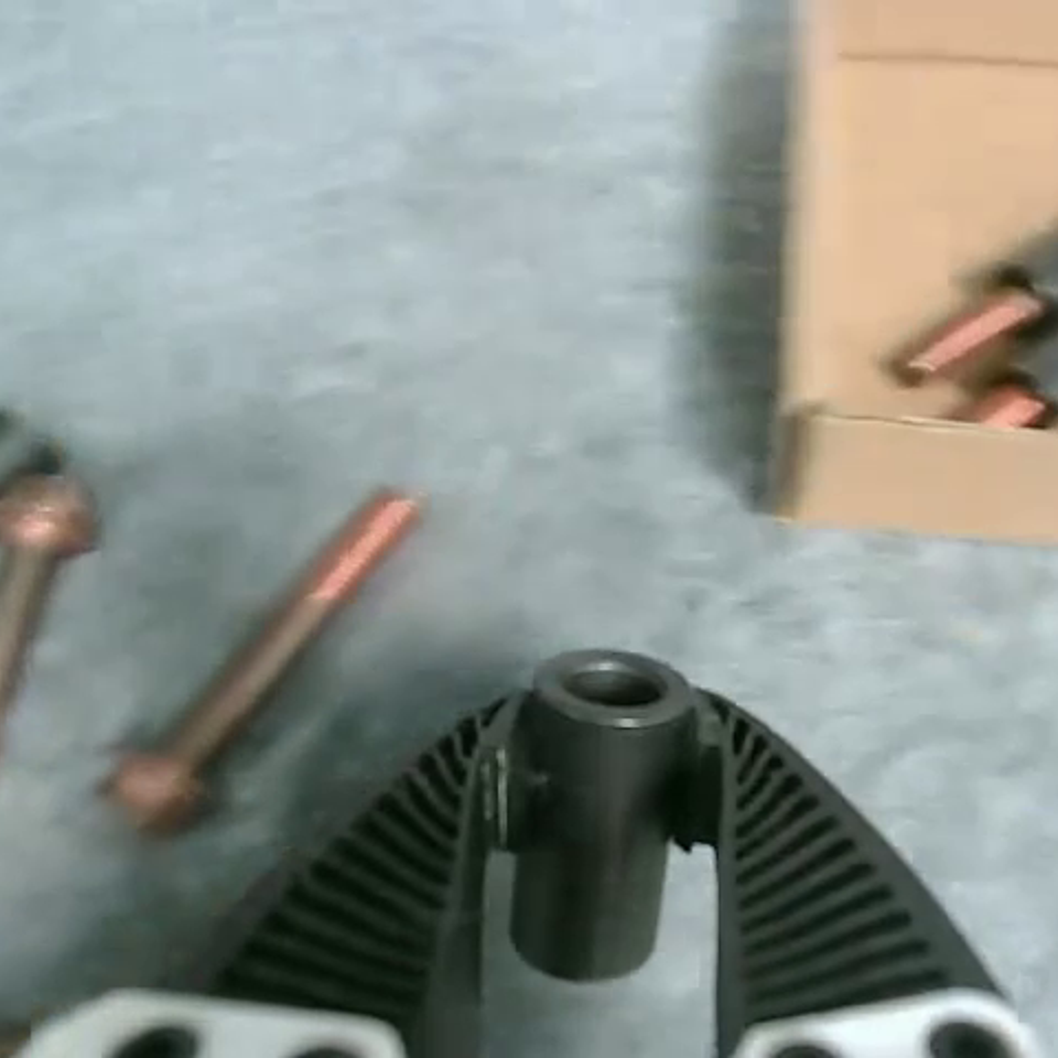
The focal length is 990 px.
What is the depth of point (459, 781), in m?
0.106
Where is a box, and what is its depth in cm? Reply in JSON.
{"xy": [962, 122], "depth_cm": 25.5}
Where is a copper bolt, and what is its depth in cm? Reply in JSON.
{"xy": [157, 787], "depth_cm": 16.1}
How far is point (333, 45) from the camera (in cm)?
27.5
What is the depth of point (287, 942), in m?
0.080
